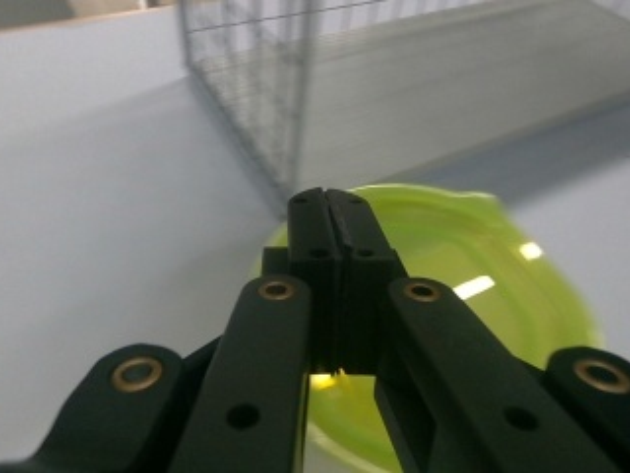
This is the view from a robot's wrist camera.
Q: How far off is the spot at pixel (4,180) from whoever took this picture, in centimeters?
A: Around 22.8 centimeters.
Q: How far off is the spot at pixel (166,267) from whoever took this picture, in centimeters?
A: Around 20.5 centimeters.
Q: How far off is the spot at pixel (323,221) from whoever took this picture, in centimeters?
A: Around 10.3 centimeters.
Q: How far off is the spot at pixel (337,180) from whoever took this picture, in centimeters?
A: Around 23.3 centimeters.
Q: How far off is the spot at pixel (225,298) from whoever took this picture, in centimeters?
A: Around 19.9 centimeters.
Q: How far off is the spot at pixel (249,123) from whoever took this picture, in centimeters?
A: Around 25.9 centimeters.
